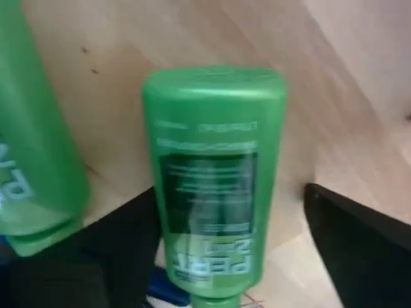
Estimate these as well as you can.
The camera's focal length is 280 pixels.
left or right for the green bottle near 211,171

left

